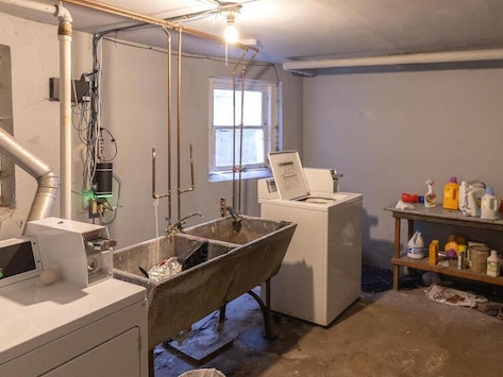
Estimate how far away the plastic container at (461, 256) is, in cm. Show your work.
Edge pixels: (462, 244), (462, 269)
Actual size: about 21.2 cm
Size in the image = 269 - 244 = 25 px
Focal length: about 470 px
Distance from the camera = focal length * actual size / size in the image = 470 * 21.2 / 25 = 398.6 cm
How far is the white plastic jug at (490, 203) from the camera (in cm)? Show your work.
Edge pixels: (489, 186), (489, 220)
Actual size: about 26.8 cm
Size in the image = 220 - 186 = 34 px
Distance from the camera = focal length * actual size / size in the image = 470 * 26.8 / 34 = 370.5 cm
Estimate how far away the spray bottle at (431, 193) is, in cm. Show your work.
Edge pixels: (430, 179), (430, 207)
Actual size: about 25.2 cm
Size in the image = 207 - 179 = 28 px
Distance from the camera = focal length * actual size / size in the image = 470 * 25.2 / 28 = 423.0 cm
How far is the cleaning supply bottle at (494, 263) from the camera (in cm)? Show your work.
Edge pixels: (495, 250), (491, 276)
Actual size: about 21.8 cm
Size in the image = sqrt((495 - 491)^2 + (276 - 250)^2) = 26 px
Distance from the camera = focal length * actual size / size in the image = 470 * 21.8 / 26 = 394.1 cm
